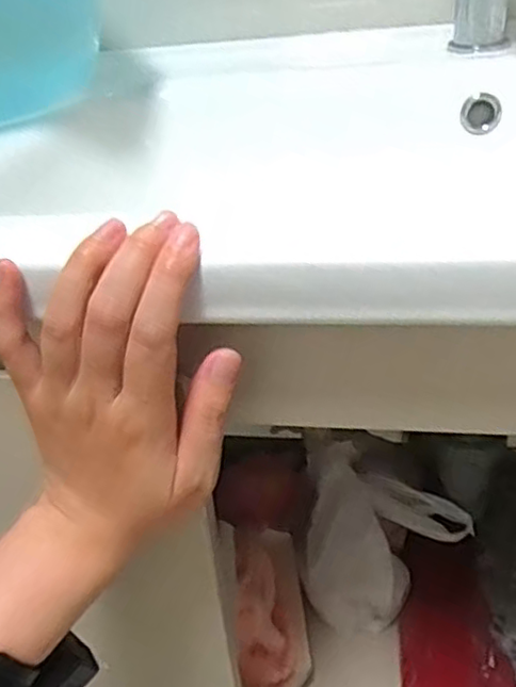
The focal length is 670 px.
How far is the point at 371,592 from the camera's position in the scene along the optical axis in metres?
0.575

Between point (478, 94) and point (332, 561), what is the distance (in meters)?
0.402

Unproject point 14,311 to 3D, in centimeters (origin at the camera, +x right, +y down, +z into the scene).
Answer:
(-9.7, -1.3, 26.3)

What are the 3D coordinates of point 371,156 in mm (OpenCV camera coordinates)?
(89, -148, 534)

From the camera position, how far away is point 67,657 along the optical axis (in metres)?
0.304

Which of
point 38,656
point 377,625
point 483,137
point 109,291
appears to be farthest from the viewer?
point 377,625

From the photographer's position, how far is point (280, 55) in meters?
0.550

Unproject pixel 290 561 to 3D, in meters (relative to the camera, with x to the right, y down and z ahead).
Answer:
(0.031, 0.206, 0.632)

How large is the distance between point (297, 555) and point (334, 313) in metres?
0.401

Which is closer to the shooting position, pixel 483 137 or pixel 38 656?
pixel 38 656

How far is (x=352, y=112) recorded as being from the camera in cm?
54.1

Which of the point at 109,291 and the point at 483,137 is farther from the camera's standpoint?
the point at 483,137

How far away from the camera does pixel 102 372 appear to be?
0.842 feet

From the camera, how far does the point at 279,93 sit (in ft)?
1.743

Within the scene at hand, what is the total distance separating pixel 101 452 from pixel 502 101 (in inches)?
17.44

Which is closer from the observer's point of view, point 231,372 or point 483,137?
point 231,372

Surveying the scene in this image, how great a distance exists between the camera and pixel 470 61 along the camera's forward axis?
0.551 metres

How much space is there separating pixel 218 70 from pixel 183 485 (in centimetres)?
36.8

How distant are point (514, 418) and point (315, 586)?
0.322m

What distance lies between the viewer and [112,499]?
277 mm

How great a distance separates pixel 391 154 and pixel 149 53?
0.757ft

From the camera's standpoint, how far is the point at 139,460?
269 mm

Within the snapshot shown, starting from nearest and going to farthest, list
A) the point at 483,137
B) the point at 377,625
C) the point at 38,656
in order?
1. the point at 38,656
2. the point at 483,137
3. the point at 377,625
